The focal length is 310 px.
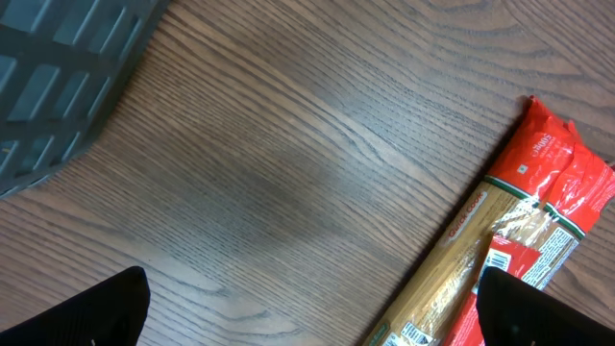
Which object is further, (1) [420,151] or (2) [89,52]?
(1) [420,151]

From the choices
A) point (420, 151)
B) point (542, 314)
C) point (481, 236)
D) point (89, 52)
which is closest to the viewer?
point (542, 314)

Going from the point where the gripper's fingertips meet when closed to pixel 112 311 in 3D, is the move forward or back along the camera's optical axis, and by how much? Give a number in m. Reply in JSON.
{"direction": "back", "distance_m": 0.024}

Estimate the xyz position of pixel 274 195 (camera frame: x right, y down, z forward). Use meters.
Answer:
(-0.026, 0.016, 0.236)

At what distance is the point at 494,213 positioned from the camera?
21.6 cm

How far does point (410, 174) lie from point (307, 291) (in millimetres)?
124

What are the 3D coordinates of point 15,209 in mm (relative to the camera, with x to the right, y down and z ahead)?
(-218, 26, 230)

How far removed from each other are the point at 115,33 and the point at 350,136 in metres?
0.157

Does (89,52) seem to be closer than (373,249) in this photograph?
Yes

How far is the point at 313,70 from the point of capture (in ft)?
0.731

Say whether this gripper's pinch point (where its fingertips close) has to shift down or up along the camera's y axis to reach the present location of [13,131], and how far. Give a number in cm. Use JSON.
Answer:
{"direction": "up", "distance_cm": 5.2}

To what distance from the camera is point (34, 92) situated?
13.3cm

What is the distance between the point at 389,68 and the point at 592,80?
15.6cm

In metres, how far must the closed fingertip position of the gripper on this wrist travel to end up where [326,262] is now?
0.157

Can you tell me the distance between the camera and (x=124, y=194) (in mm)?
231

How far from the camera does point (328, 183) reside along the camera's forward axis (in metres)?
0.237

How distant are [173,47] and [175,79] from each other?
21 mm

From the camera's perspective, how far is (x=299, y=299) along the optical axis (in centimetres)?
25.1

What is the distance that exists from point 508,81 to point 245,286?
0.838 ft

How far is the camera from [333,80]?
0.737 ft

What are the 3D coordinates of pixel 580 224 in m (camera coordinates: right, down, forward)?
(0.187, 0.035, 0.212)

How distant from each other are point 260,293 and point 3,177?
175 mm

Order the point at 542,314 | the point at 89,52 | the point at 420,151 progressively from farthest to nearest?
the point at 420,151, the point at 89,52, the point at 542,314

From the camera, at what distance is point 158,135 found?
0.225 meters

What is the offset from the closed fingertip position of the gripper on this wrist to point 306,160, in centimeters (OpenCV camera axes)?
(-0.1, -4.3, 13.8)

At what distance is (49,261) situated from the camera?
0.778 ft
